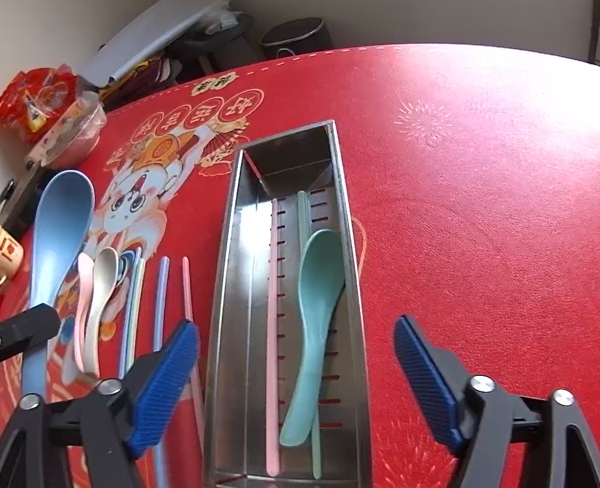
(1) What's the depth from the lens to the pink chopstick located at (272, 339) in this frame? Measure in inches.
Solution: 8.3 in
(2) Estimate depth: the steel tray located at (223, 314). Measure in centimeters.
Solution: 19.3 cm
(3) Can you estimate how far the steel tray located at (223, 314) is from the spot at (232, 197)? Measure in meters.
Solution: 0.098 m
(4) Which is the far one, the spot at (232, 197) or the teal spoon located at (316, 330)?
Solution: the spot at (232, 197)
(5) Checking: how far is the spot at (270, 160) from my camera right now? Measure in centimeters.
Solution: 29.1 cm
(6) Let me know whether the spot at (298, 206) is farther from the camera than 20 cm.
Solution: yes
